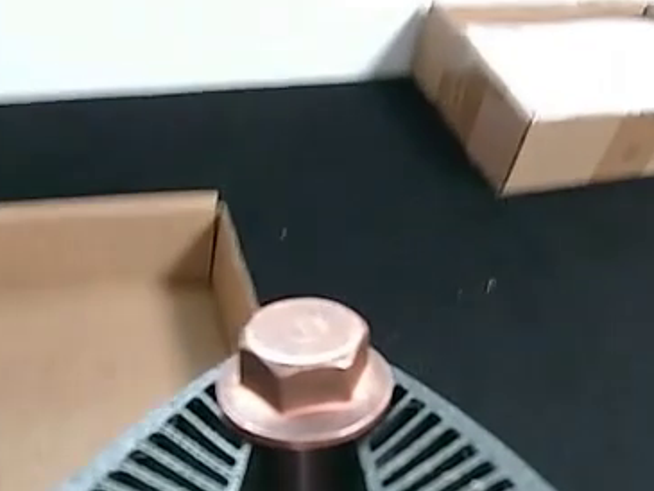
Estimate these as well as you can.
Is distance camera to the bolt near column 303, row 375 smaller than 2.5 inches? no
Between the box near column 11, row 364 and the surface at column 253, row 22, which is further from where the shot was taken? the surface at column 253, row 22
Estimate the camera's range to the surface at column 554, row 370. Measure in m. 0.380 metres
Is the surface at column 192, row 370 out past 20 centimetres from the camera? yes
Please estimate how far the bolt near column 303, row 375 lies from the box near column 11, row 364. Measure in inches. 10.4 inches
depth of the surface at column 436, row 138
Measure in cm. 51.6 centimetres
